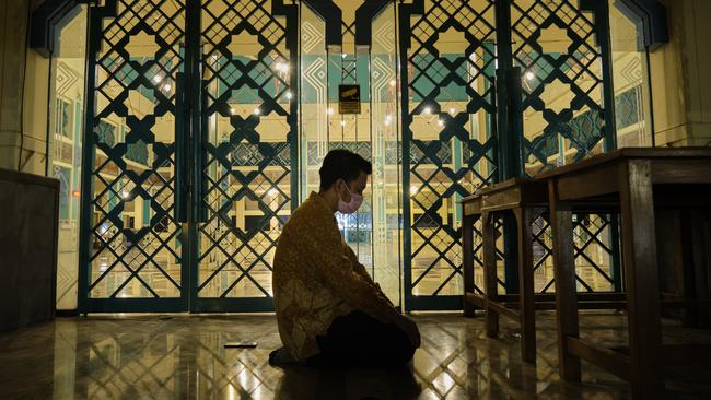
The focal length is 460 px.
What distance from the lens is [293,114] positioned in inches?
167

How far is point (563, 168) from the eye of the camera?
6.59ft

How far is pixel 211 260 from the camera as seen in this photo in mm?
4199

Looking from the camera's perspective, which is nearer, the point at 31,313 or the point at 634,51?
the point at 31,313

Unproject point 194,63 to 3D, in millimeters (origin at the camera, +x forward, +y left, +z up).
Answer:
(4230, 1478, 1247)

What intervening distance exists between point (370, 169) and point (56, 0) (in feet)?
12.2

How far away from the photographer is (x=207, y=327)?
353 centimetres

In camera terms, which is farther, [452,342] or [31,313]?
[31,313]

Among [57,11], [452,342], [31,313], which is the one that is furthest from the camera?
[57,11]

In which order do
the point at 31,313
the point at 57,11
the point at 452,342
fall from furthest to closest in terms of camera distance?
the point at 57,11 > the point at 31,313 > the point at 452,342

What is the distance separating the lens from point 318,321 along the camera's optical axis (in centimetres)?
229

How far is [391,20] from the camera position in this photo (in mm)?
4434

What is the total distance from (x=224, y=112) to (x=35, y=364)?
2501 millimetres

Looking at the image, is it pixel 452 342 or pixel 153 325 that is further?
pixel 153 325

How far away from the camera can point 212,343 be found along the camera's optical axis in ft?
9.79

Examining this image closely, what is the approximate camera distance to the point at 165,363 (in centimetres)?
252

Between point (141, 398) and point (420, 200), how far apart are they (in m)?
2.85

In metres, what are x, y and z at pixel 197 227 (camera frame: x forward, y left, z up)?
(4.15, 1.42, -0.25)

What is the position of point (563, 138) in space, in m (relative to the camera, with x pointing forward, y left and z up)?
(4.29, -1.93, 0.57)

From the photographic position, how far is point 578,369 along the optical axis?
2121 mm

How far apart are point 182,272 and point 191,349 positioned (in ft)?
4.60

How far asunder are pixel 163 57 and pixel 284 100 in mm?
1202

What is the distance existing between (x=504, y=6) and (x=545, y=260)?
247 cm
